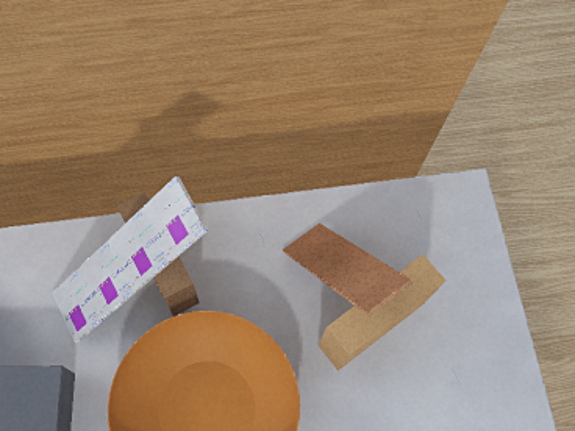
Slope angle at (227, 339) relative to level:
36°
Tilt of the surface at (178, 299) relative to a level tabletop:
89°
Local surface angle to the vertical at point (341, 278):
47°
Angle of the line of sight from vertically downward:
21°
